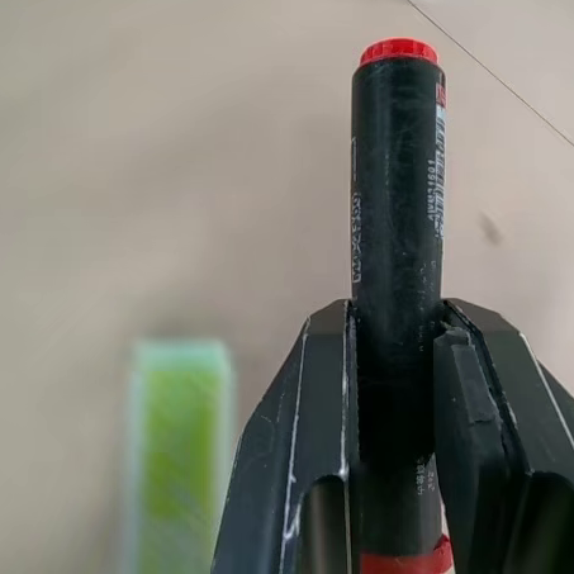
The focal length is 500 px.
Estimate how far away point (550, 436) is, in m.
0.059
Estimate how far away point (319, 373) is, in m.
0.068
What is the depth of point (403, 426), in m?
0.083
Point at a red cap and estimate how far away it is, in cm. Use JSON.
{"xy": [395, 47], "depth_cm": 8.7}
